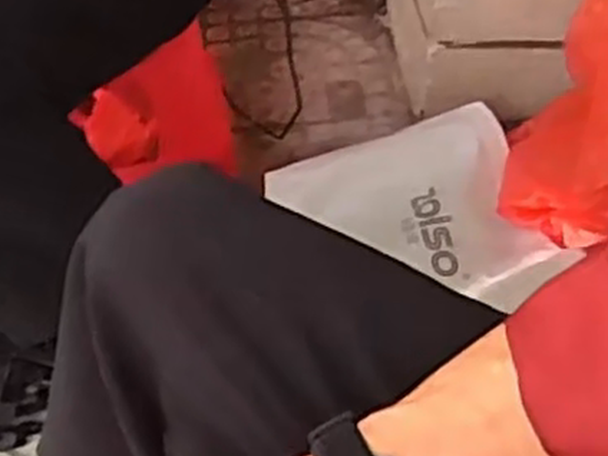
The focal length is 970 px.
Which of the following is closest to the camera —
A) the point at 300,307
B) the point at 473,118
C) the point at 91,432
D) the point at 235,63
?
the point at 300,307

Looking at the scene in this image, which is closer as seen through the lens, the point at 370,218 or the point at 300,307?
the point at 300,307

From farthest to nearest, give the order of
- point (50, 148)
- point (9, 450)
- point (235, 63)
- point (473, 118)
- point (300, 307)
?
point (235, 63) → point (473, 118) → point (9, 450) → point (50, 148) → point (300, 307)

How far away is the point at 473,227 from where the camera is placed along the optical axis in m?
0.911

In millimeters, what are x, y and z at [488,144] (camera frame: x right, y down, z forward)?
(183, -83, 954)

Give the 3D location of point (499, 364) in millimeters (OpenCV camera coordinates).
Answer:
(80, 56, 395)

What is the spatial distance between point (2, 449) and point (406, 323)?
50.1 centimetres

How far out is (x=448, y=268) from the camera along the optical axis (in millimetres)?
871

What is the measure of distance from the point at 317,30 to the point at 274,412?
931mm

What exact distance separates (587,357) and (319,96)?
877 millimetres

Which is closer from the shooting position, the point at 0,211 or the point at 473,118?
the point at 0,211

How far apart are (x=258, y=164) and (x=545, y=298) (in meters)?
0.769

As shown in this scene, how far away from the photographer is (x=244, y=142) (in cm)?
115.6

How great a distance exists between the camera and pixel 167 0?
0.818 meters

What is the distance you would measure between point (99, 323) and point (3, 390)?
46.4 cm

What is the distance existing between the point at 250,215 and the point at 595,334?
0.188m

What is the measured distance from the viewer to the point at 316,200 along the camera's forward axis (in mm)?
938

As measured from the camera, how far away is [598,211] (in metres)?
0.818

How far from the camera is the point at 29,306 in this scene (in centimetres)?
72.7

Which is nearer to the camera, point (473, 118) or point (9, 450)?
point (9, 450)

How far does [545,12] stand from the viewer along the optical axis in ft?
3.388

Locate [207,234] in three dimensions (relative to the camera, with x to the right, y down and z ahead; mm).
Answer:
(-47, 3, 473)

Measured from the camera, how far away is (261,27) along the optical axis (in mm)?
1323
